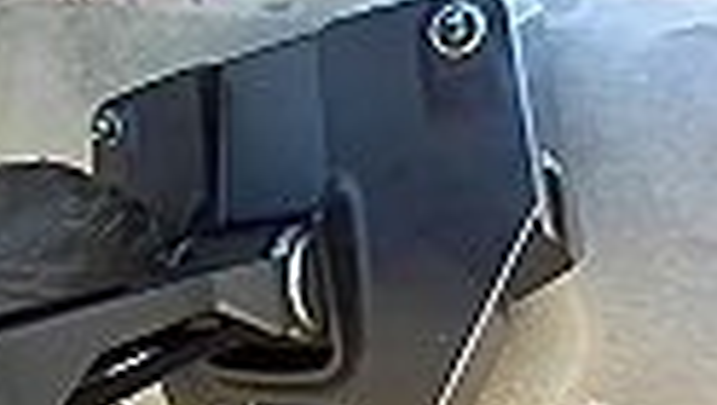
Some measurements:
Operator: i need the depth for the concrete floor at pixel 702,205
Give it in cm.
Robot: Roughly 67.9 centimeters from the viewpoint.
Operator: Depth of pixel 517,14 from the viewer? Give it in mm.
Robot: Somewhere near 496 millimeters.
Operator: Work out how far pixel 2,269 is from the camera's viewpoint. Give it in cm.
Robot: Somewhere near 38.2 centimeters.
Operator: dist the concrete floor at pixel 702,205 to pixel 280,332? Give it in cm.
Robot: Roughly 55.8 centimeters.
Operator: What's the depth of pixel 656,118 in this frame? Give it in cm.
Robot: Its depth is about 69.2 centimeters.
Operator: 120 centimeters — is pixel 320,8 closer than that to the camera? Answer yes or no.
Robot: yes
